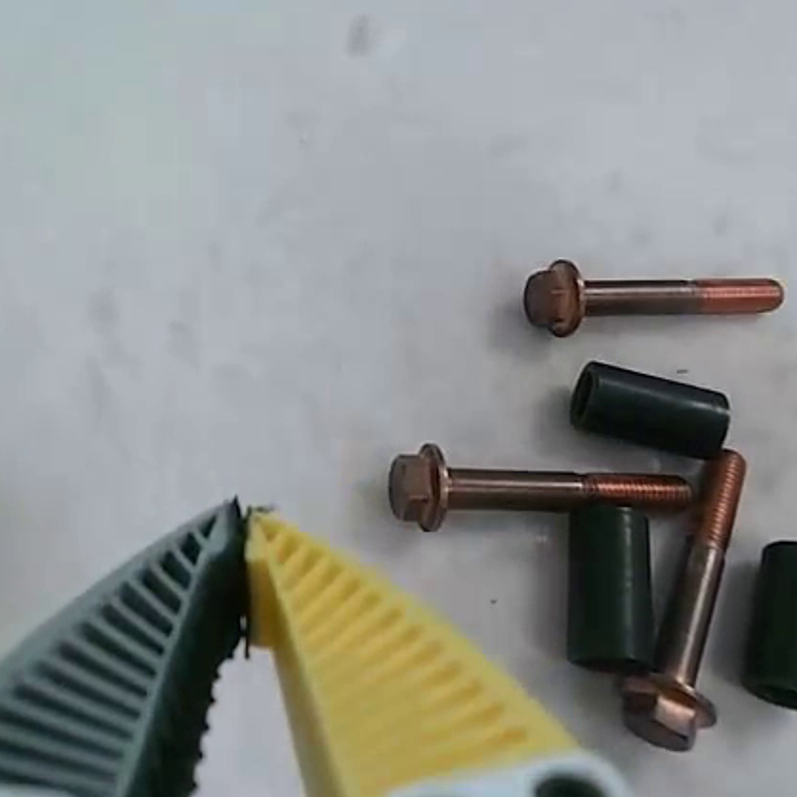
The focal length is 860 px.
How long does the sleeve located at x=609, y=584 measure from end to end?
3.8 cm.

